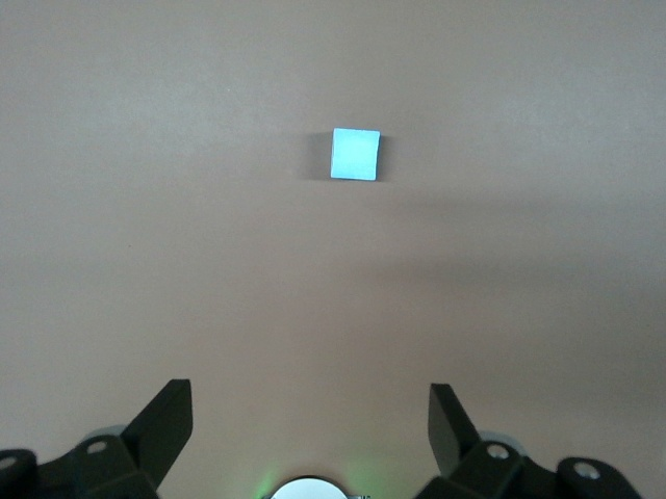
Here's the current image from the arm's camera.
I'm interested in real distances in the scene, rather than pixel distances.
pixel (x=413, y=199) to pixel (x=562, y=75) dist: 0.26 m.
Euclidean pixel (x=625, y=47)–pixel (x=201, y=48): 0.57 m.
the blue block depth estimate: 0.51 m.
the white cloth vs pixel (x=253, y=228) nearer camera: White cloth not visible.
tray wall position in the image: Not in frame.
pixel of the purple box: Not in frame.
